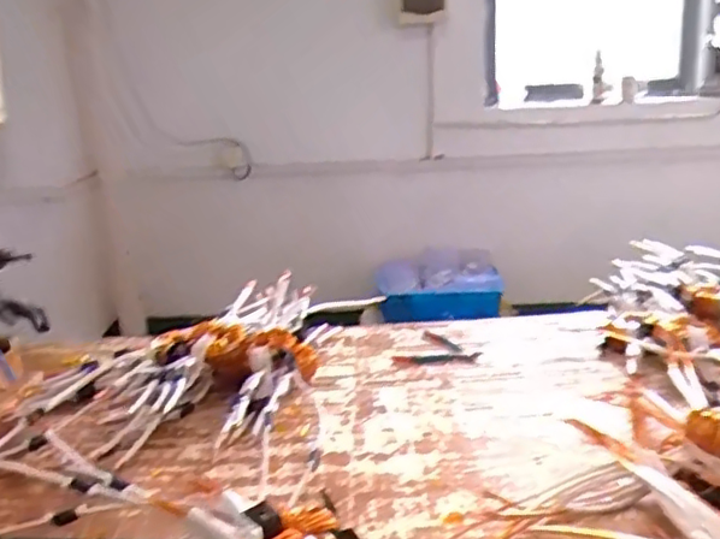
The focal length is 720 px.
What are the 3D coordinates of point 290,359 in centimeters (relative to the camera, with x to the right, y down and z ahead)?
(-10.6, 13.7, 109.5)

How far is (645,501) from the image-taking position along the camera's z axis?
801 millimetres

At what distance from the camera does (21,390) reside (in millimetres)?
1095

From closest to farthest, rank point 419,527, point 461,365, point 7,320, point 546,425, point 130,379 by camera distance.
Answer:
point 419,527
point 546,425
point 130,379
point 461,365
point 7,320

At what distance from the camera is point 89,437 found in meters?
1.012

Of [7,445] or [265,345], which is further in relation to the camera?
[265,345]

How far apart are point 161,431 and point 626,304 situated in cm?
82.7

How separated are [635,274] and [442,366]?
47.0 centimetres

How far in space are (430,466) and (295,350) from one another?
308 millimetres

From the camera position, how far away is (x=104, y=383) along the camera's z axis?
1.087m

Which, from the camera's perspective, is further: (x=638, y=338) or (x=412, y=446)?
(x=638, y=338)

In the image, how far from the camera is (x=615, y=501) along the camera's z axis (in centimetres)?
79.6

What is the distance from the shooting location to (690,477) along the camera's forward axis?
792 millimetres

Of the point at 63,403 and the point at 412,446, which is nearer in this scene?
the point at 412,446

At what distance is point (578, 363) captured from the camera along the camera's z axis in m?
1.156

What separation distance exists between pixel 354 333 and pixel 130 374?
42.6 cm

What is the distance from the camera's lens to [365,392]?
1.106 metres

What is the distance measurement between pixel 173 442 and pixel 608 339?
708mm

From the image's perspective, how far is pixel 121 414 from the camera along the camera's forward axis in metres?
1.026

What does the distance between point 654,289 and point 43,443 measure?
1.018m

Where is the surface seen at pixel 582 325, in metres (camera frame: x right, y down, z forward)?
(0.415, 0.105, 1.341)

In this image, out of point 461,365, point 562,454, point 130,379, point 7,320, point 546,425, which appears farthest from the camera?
point 7,320

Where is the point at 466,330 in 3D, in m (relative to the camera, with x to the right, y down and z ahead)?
(0.200, 0.114, 1.348)
